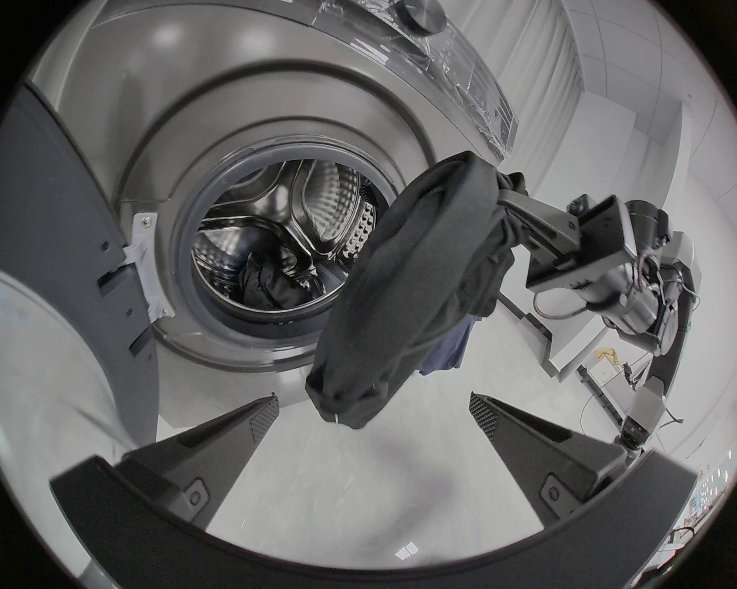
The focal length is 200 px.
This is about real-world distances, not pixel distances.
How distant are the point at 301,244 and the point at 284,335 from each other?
30.5cm

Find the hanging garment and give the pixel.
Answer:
(416,285)

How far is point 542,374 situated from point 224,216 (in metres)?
2.114

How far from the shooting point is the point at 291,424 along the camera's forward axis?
48.3cm

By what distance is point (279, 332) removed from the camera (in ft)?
1.130

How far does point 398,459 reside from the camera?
0.504 metres

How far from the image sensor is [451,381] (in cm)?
85.4

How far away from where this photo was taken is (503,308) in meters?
2.058

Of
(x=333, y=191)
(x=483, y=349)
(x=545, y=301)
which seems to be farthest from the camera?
(x=545, y=301)

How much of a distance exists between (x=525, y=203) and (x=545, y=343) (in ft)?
8.596

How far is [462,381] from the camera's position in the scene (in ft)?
2.892

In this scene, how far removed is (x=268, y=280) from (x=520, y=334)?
2.151 metres

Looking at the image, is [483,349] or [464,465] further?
[483,349]

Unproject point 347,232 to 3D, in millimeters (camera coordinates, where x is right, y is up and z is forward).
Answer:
(-67, 191, 610)

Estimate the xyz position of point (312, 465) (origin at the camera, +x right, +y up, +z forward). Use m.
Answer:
(-0.145, -0.443, 0.415)

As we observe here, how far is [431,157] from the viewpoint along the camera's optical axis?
231 millimetres

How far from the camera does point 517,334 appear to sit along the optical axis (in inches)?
63.99

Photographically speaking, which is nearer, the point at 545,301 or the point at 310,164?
the point at 310,164
